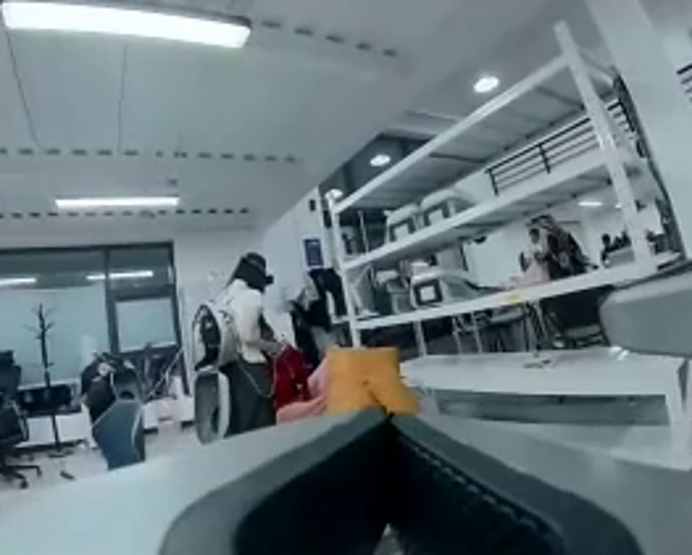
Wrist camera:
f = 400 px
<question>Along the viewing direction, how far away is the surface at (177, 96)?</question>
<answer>2756 millimeters</answer>
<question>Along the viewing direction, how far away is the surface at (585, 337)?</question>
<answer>2170 millimeters</answer>
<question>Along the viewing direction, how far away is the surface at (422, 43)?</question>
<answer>2583 millimeters</answer>
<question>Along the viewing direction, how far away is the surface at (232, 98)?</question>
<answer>2945 millimeters</answer>
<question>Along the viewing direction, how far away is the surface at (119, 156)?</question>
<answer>3479 millimeters</answer>
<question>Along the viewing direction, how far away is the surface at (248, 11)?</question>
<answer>2046 millimeters</answer>
